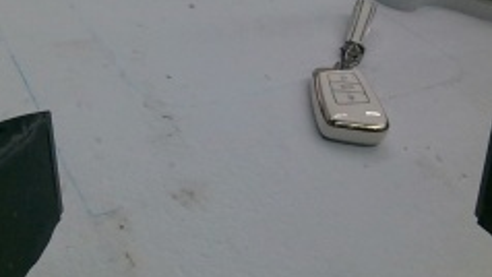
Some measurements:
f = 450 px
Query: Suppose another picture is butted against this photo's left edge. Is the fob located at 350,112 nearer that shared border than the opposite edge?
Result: no
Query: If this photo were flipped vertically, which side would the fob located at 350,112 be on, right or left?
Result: right
